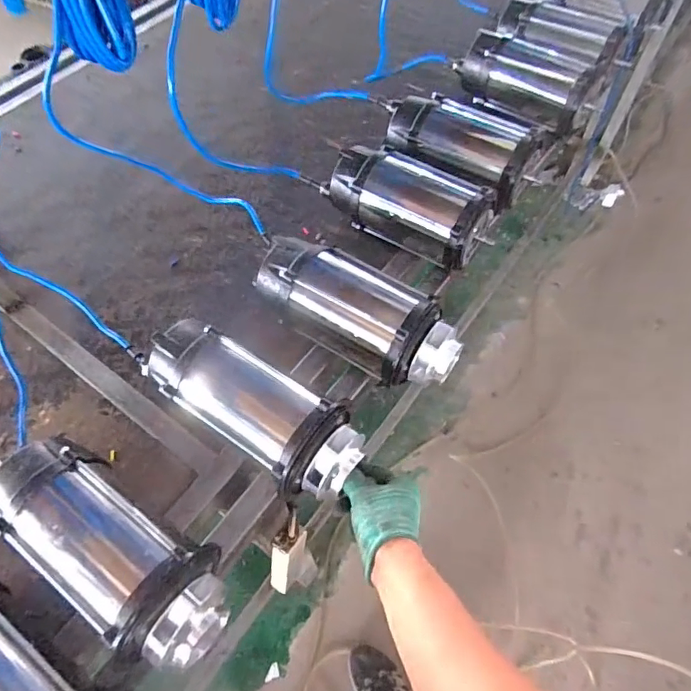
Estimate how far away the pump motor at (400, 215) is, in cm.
82.3
